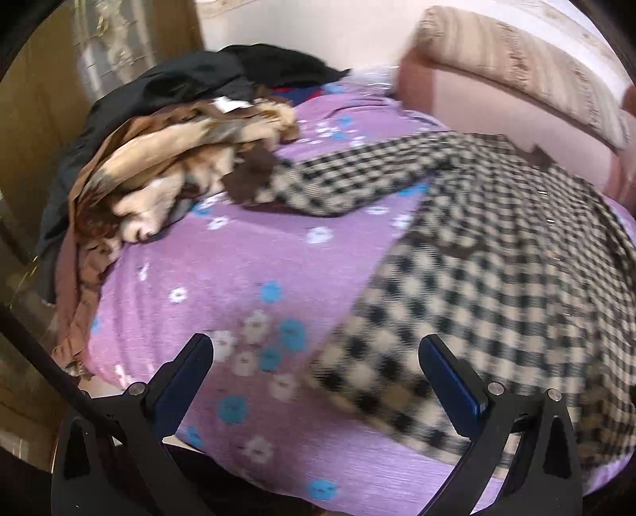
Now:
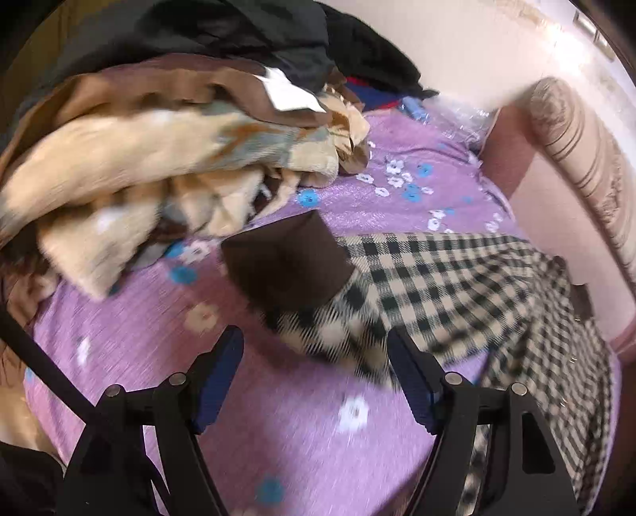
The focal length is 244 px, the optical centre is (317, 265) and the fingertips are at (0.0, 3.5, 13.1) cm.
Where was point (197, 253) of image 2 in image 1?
[210, 203]
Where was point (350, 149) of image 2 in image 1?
[284, 126]
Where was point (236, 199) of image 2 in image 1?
[223, 162]
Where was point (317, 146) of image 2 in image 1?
[256, 125]
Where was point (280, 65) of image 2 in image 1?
[221, 95]
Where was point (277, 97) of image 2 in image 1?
[223, 108]
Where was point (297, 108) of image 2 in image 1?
[234, 108]
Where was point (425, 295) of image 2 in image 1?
[355, 174]
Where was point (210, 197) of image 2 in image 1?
[208, 167]
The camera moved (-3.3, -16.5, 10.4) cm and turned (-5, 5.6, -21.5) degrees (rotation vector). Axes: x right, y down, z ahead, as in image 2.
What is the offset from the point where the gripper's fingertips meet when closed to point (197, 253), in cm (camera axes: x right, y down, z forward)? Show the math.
Match in image 1: (210, 203)
Lens distortion: too large to triangulate
Estimated depth ≈ 19.5 cm
Right of the camera ≈ -10.5 cm
Down from the camera ≈ -1.0 cm
From the fingertips = (right, down, depth) - fingertips = (-10.5, -1.0, 19.5) - (0.0, 3.5, 13.1) = (-10.5, -4.5, 6.4) cm
If I closed now, would that point be between the fingertips? no
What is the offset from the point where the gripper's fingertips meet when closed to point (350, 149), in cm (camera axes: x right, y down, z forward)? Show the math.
Match in image 1: (284, 126)
Lens distortion: too large to triangulate
Estimated depth ≈ 28.0 cm
Right of the camera ≈ 4.1 cm
Down from the camera ≈ -14.5 cm
From the fingertips = (right, down, depth) - fingertips = (4.1, -14.5, 28.0) - (0.0, 3.5, 13.1) = (4.1, -18.0, 14.9) cm
If I closed now, would that point be between the fingertips? no
